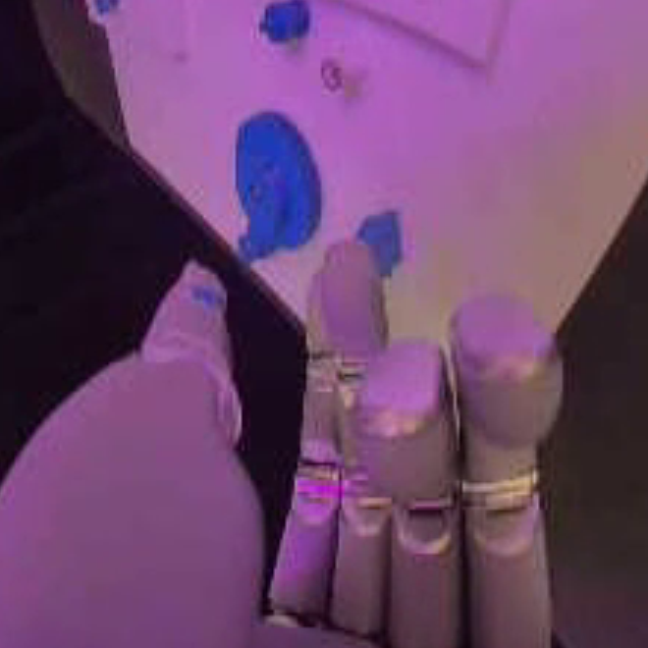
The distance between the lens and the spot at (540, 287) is 13.9 centimetres.
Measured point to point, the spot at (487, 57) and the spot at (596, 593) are 20.2 centimetres apart.
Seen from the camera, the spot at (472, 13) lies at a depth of 10.9 centimetres.
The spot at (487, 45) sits 11.2 centimetres from the camera.
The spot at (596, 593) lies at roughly 16.2 centimetres from the camera.
